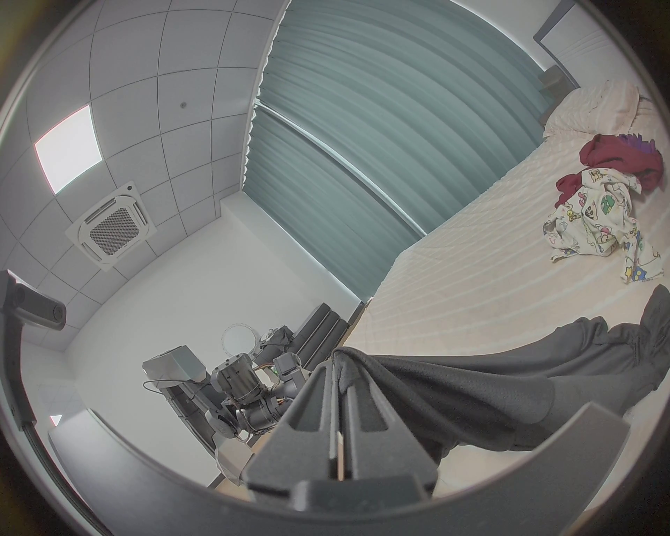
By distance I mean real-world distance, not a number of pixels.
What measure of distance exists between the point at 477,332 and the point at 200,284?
3.085 metres

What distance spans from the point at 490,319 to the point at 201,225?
12.041 ft

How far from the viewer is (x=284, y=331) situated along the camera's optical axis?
220.2 centimetres

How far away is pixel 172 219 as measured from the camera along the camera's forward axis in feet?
6.598

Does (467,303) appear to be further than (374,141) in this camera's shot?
No

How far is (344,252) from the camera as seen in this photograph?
2.493 metres

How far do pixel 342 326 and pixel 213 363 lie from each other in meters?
1.910

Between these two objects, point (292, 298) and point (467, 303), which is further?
point (292, 298)

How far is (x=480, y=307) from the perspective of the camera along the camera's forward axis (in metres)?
0.443

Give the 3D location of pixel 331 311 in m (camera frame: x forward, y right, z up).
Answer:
(2.650, -0.038, -0.634)

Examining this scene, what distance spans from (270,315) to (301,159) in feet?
7.060

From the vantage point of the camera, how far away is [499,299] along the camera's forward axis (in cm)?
39.3

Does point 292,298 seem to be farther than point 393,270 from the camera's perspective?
Yes

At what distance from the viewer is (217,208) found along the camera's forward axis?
2737 millimetres

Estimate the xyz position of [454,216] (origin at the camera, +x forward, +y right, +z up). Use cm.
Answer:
(114.6, 87.7, 37.9)

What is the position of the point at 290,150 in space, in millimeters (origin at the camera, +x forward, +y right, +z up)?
(1919, -533, 1420)

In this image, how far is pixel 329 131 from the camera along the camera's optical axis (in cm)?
154.6

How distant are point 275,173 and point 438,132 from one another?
203.2 centimetres

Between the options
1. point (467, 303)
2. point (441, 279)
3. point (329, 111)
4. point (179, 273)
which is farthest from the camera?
point (179, 273)

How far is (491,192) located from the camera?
32.65 inches

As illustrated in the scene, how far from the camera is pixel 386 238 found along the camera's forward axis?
1.978 meters

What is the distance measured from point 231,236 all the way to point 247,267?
2.144 ft

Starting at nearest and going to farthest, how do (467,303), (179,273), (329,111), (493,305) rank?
(493,305)
(467,303)
(329,111)
(179,273)
